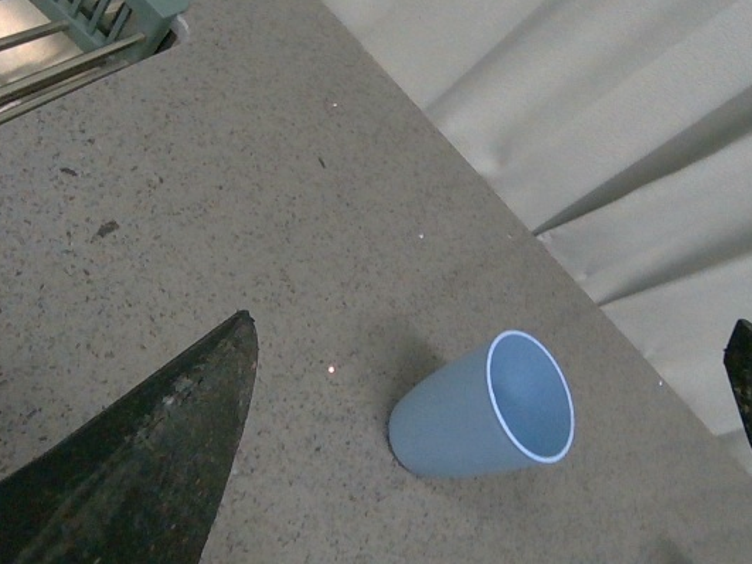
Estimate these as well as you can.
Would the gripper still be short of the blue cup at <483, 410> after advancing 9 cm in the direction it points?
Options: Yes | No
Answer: Yes
